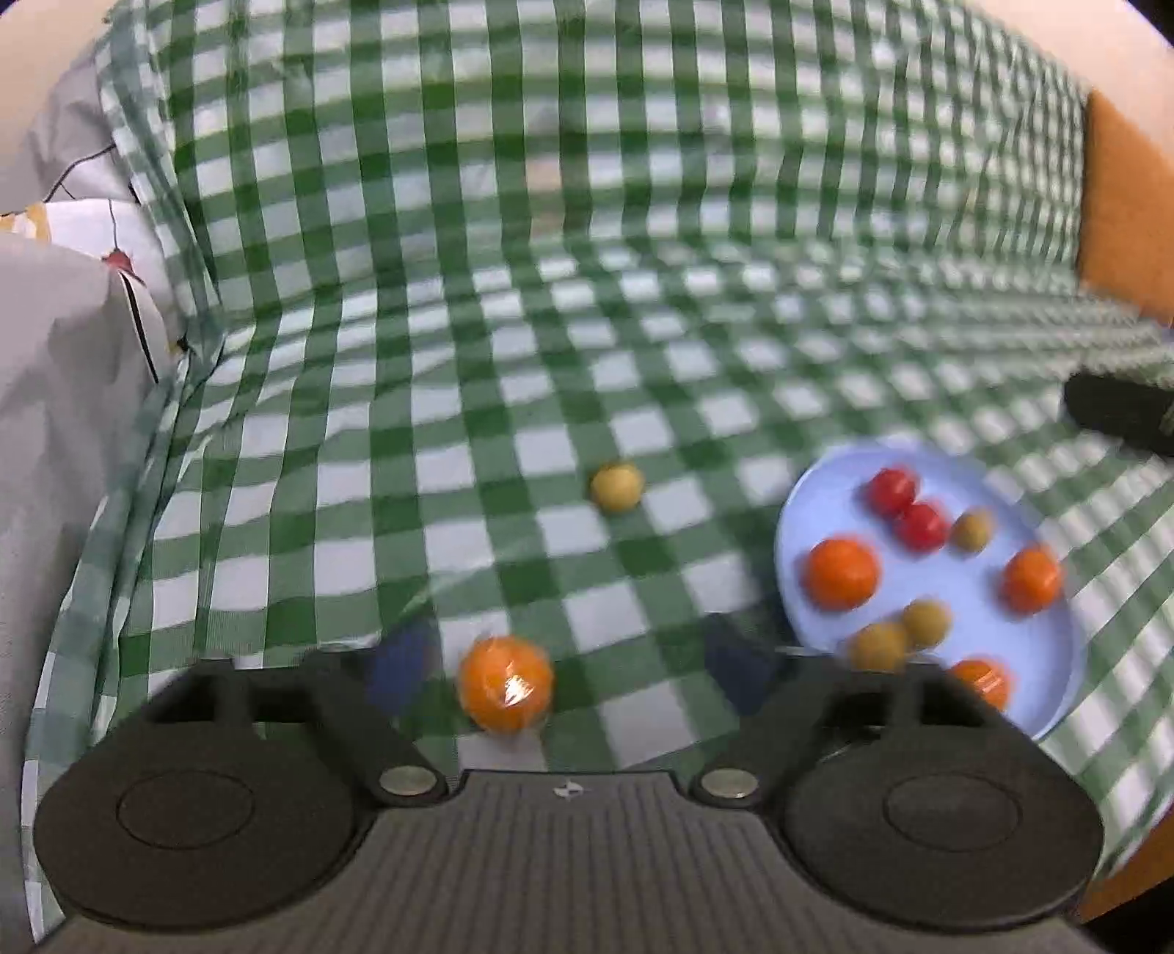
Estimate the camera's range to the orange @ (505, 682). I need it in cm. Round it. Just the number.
20
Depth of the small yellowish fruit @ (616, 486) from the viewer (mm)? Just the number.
295
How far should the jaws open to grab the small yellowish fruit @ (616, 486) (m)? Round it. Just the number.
0.03
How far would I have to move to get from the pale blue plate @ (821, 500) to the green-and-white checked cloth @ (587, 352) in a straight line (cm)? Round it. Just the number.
20
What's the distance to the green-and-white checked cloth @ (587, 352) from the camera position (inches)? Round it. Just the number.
16
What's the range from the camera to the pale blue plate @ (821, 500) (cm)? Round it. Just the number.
29
